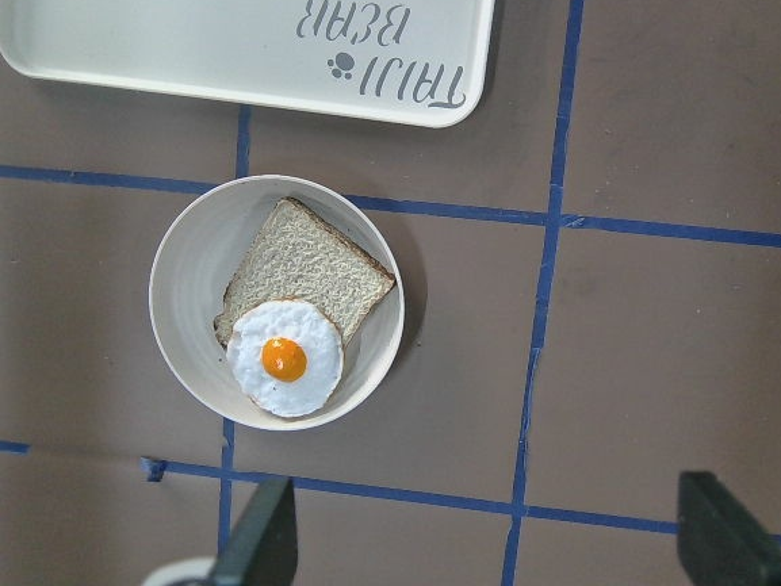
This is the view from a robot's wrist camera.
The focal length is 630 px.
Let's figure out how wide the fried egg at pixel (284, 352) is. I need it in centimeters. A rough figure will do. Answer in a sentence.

A gripper closing on the fried egg at pixel (284, 352) needs an opening of about 9 cm.

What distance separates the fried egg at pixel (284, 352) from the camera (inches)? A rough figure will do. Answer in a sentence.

From where the picture was taken, the fried egg at pixel (284, 352) is about 19 in away.

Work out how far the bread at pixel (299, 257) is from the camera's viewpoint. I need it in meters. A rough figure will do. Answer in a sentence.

The bread at pixel (299, 257) has a depth from the camera of 0.48 m.

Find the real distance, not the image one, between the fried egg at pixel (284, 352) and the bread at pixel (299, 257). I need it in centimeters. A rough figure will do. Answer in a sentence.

The fried egg at pixel (284, 352) and the bread at pixel (299, 257) are 7 cm apart.

